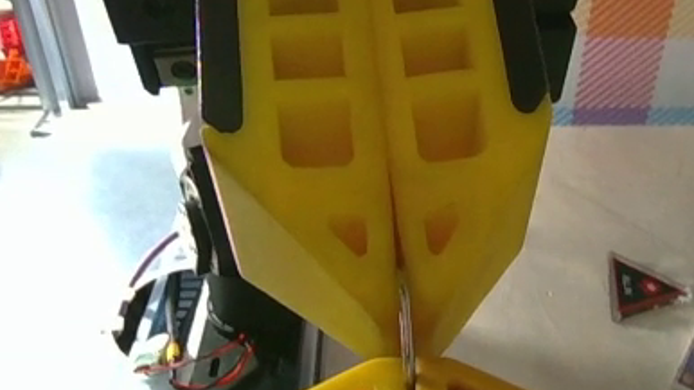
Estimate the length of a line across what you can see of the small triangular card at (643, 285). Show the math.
Real size ≈ 4.9 cm
Edges: (612, 287), (675, 284)
Size in the image = sqrt((675 - 612)^2 + (287 - 284)^2) = 63 px
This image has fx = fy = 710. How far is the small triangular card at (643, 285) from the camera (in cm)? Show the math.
Depth = focal length * real size / size in the image = 710 * 4.9 / 63 = 55.2 cm
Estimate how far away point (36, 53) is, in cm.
71.7
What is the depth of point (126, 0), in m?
0.138
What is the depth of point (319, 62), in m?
0.106
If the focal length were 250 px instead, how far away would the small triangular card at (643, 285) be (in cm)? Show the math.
Depth = focal length * real size / size in the image = 250 * 4.9 / 63 = 19.4 cm
